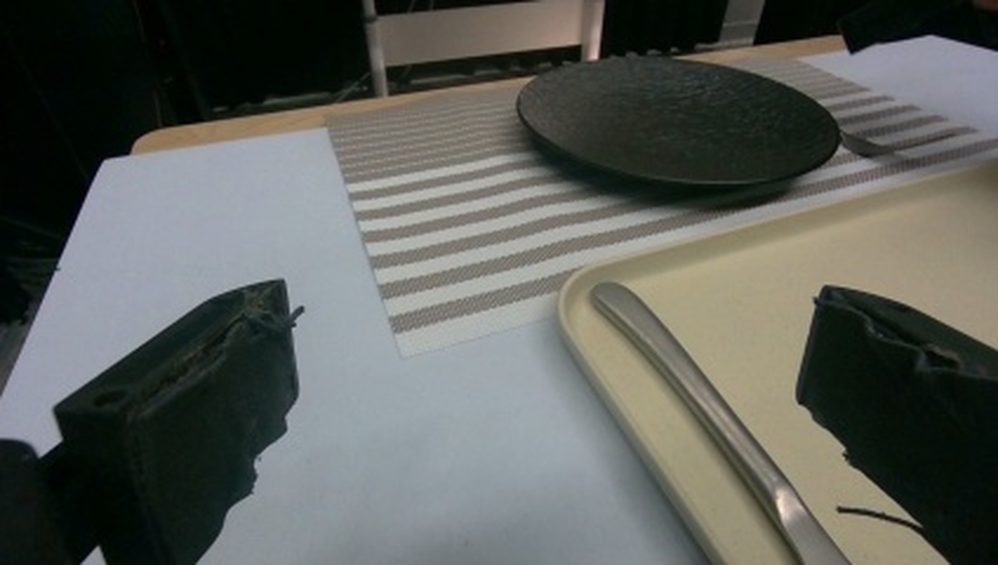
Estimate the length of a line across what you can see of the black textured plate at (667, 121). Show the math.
Physical size: about 20.1 cm
Edges: (518, 99), (835, 144)
Apparent size = sqrt((835 - 518)^2 + (144 - 99)^2) = 320 px
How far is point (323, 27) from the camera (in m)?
1.89
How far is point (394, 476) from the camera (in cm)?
17.0
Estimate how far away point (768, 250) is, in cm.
25.8
